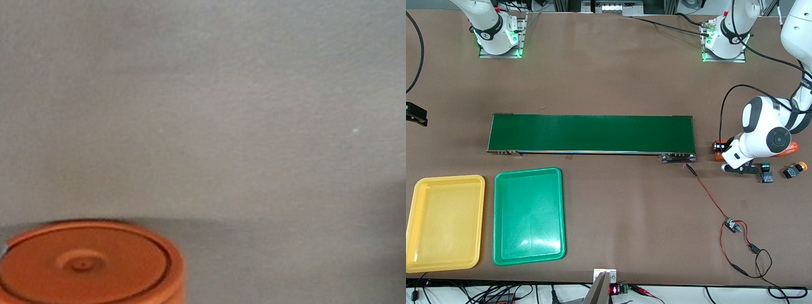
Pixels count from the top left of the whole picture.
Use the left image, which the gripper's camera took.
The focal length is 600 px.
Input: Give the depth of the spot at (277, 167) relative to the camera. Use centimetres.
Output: 15.7
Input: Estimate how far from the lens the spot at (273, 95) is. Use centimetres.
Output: 15.1
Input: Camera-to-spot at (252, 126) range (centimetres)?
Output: 15.2
